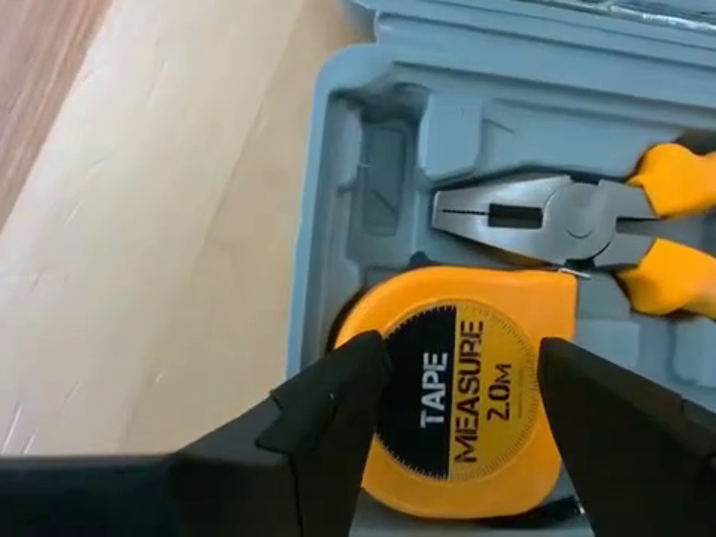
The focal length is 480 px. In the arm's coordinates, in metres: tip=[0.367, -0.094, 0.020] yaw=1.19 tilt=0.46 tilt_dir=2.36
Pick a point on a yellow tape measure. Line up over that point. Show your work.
Yellow tape measure: pixel (455, 446)
Where the gripper would land: (468, 357)
Offset right in the picture ≈ -0.004 m
Offset up in the picture ≈ -0.019 m
Picture right, in the arm's axes = (cos(yaw), sin(yaw)) = (cos(1.19), sin(1.19)) = (0.372, 0.928)
Picture up, in the arm's axes = (-sin(yaw), cos(yaw)) = (-0.928, 0.372)
Move = offset right * picture right + offset up * picture up = -0.004 * (0.372, 0.928) + (-0.019) * (-0.928, 0.372) = (0.016, -0.011) m
Goal = tip + move = (0.367, -0.094) + (0.016, -0.011) = (0.383, -0.105) m
Length of the move = sqrt(0.016^2 + (-0.011)^2) = 0.019 m
Already lined up (within 0.02 m)? 0.019 < 0.02, so yes
